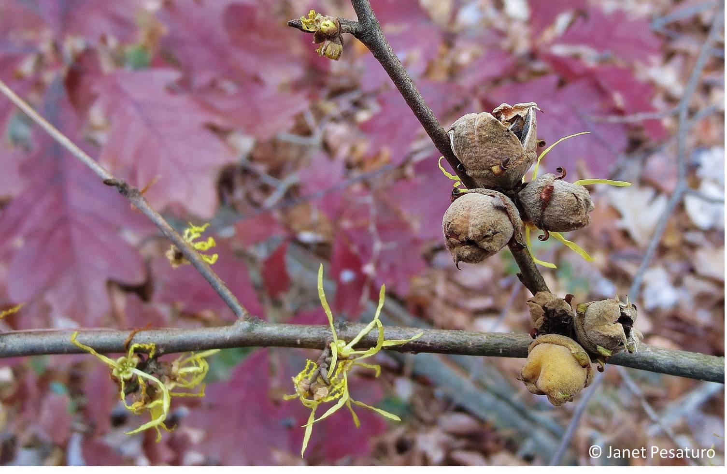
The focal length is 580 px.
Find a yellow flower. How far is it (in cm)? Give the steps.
Location: (339, 369)
Edges: (300, 455), (381, 285)
Size in pixels = √((381 − 300)² + (455 − 285)²) = 188 px
Real size ≈ 2.9 cm
Distance = focal length × real size ÷ size in pixels = 580 × 2.9 ÷ 188 = 8.9 cm
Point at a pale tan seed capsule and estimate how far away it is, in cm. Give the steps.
Location: (496, 144)
Edges: (462, 165), (538, 109)
Size in pixels = √((538 − 462)² + (165 − 109)²) = 94 px
Real size ≈ 1.3 cm
Distance = focal length × real size ÷ size in pixels = 580 × 1.3 ÷ 94 = 8.0 cm
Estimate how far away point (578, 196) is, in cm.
8.2
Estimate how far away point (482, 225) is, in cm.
7.7
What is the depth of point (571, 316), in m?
0.086
